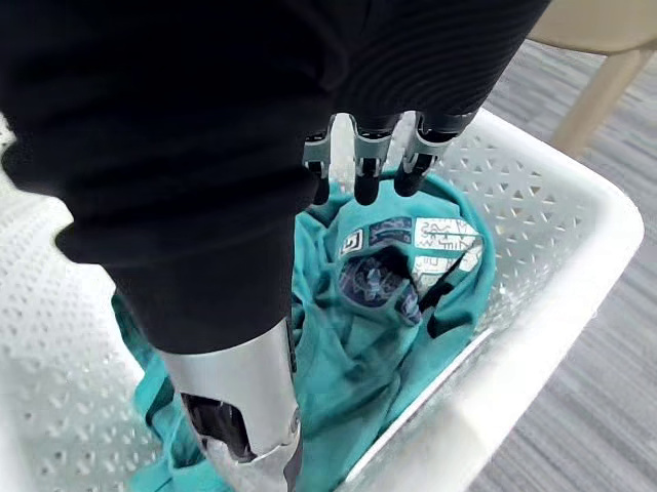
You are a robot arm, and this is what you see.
Question: Is the spot at column 265, row 369 nearer than 30 mm to the camera or not?
Answer: no

Question: depth from camera for the spot at column 412, row 89
In mm, please.
Answer: 70

Question: Estimate depth: the spot at column 240, row 329. In mm, please.
Answer: 62

Question: Depth to the spot at column 273, row 453, please. In mm, please.
Answer: 75

Question: Estimate the true distance between the spot at column 412, row 89 and the spot at column 265, row 369. In mm, please.
Answer: 70

Question: Straight-line distance, the spot at column 270, row 402 to the spot at column 549, row 159? In mm, please.
Answer: 185

